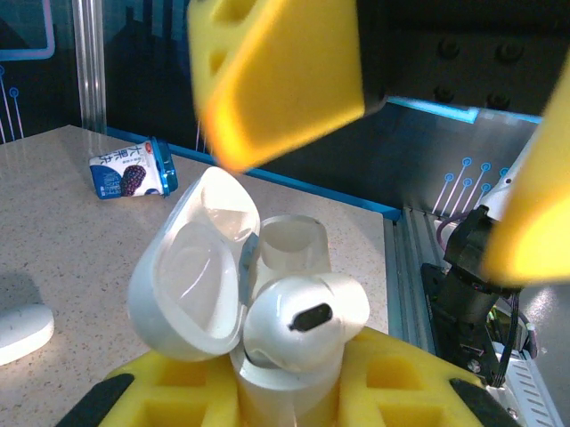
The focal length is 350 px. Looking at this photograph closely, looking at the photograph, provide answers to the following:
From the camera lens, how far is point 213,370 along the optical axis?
0.064 metres

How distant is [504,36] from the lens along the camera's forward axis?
0.092m

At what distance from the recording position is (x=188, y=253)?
6.6 cm

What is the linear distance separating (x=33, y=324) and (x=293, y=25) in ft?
1.123

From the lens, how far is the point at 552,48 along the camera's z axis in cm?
8.8

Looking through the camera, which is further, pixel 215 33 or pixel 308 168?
pixel 308 168

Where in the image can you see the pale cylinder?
(289, 244)

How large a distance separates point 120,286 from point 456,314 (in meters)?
0.402

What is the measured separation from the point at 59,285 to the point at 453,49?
42.0 cm

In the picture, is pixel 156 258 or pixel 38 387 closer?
pixel 156 258

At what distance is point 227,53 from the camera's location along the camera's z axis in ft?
0.214

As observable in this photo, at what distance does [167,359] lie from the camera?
0.067m

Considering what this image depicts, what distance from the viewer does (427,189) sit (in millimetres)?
711

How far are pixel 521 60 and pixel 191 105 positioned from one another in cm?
73.4

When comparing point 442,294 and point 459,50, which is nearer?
point 459,50

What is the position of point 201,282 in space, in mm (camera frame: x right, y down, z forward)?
(-15, 13, 64)

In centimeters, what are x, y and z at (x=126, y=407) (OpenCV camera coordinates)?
(-2.5, 3.0, 5.3)

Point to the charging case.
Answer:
(267, 378)

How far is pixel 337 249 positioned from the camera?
54.2cm
